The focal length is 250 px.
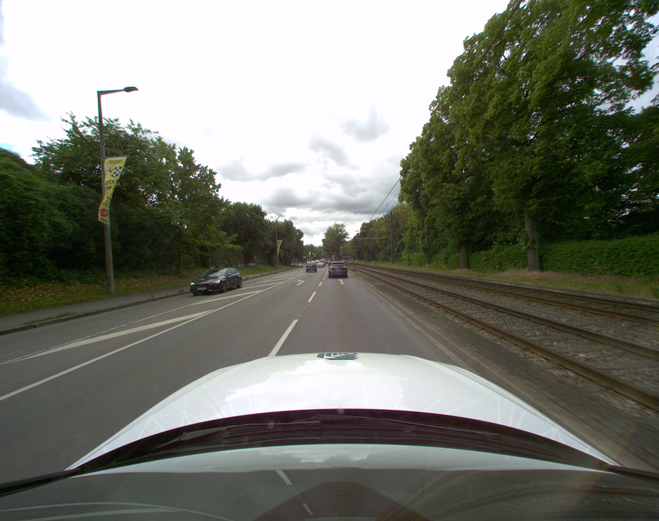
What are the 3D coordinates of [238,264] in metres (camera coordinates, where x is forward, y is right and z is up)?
(38.51, -15.01, -0.78)

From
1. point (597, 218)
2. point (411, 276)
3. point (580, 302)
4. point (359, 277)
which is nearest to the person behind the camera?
point (580, 302)

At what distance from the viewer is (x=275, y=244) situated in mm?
61467

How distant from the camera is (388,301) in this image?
9.13 metres

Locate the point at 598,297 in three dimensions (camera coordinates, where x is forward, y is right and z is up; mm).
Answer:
(8535, 9157, -1299)

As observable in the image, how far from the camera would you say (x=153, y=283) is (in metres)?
18.0

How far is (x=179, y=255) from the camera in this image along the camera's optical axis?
2273 cm

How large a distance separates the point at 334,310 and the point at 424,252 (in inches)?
996

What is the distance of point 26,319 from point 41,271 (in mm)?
4910

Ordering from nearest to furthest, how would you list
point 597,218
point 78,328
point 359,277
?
point 78,328 < point 597,218 < point 359,277

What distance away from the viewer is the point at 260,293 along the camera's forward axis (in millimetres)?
12464

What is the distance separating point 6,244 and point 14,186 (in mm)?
2440

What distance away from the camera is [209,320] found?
6.72 m

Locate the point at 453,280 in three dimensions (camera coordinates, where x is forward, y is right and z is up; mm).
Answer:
(17251, 8339, -1486)

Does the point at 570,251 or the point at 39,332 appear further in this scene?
the point at 570,251

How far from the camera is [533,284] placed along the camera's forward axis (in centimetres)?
1180

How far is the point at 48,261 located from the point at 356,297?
1443 centimetres

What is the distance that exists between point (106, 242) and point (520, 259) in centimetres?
2436

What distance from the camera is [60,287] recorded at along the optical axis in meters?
12.1

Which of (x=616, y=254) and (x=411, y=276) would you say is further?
(x=411, y=276)

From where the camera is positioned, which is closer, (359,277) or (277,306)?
(277,306)

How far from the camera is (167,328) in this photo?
6160 millimetres

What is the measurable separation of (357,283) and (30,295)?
1580 centimetres
